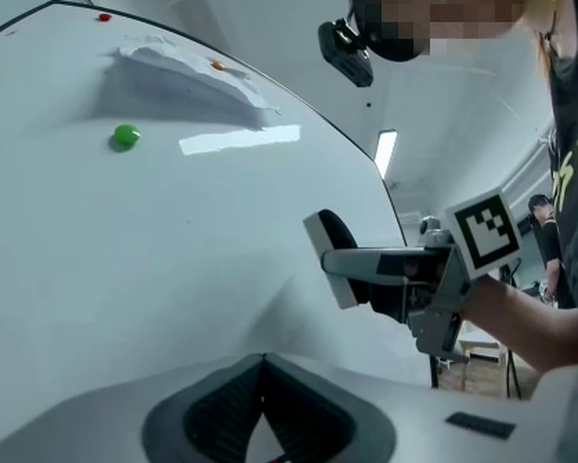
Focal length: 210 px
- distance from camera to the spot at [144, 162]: 8 inches
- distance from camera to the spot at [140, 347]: 5 inches
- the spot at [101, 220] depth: 6 inches
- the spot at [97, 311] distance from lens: 4 inches
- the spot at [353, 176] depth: 24 inches
